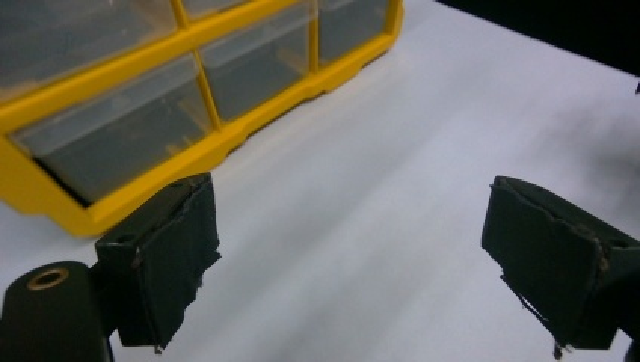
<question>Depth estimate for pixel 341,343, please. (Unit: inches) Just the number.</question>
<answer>8.5</answer>
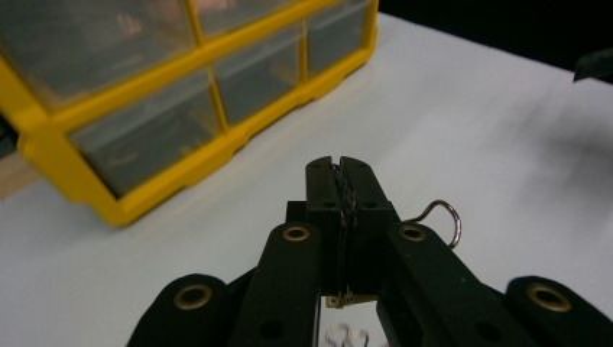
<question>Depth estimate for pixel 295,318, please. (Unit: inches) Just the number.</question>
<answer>2.0</answer>
